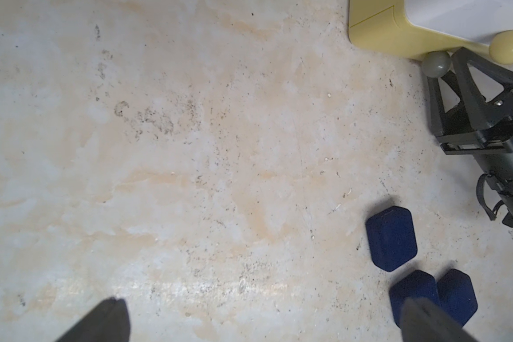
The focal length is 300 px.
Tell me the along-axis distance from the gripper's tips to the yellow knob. 206 mm from the fingertips.
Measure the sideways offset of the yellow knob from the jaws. 224 mm right, more or less.
